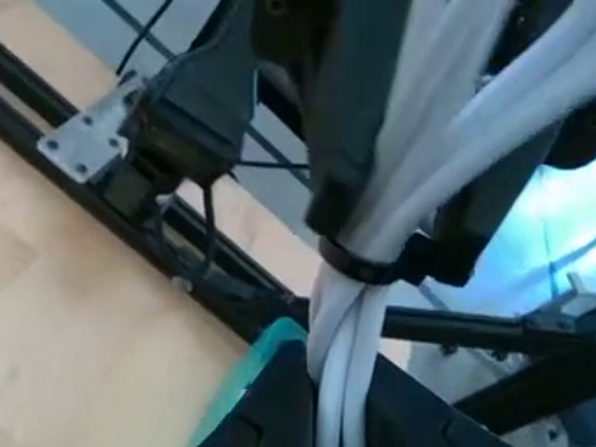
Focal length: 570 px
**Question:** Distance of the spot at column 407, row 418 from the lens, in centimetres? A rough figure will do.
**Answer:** The depth is 7 centimetres.

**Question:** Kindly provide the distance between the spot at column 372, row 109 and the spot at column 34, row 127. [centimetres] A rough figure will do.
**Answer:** 46 centimetres or so.

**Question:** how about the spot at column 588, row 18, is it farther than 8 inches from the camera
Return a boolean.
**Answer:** False

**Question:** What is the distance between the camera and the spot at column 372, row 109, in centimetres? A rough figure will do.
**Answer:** It's roughly 8 centimetres from the lens.

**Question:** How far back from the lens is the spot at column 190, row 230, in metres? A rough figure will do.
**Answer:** Close to 0.52 metres.

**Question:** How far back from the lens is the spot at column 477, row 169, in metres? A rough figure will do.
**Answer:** It's 0.08 metres away.

